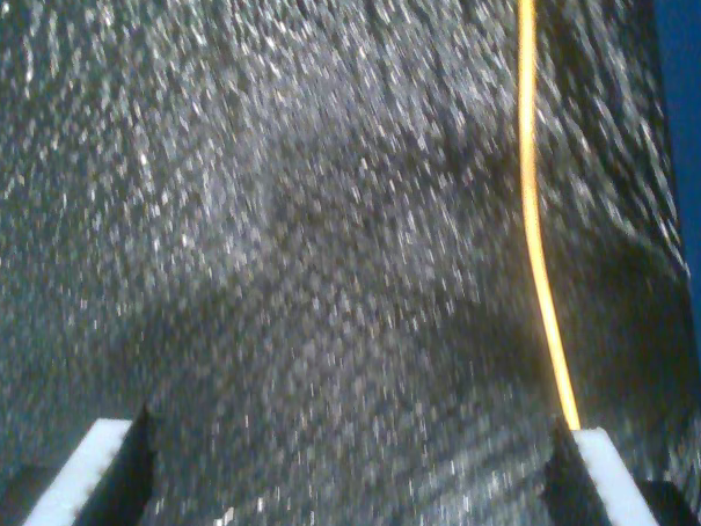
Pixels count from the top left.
Give the depth of the spot at [263, 29] relative to the camera. 32.9 cm
Now find how far the spot at [504, 198] is from the spot at [263, 29]. 13.7 cm
What is the true 3D distance from the spot at [350, 348] to the spot at [241, 13]? 16.3 cm
Straight-line distance, the spot at [491, 480] to the spot at [410, 50]? 20.3 cm
Estimate depth: the spot at [410, 50]. 33.0 cm
